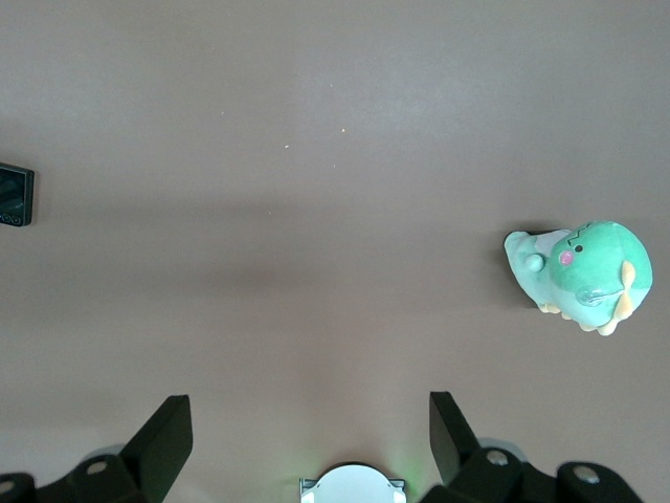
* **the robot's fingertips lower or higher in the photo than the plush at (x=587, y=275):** lower
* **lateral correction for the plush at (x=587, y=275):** 29 centimetres to the right
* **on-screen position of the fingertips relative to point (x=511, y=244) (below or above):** below
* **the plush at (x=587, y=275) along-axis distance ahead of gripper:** 28 centimetres
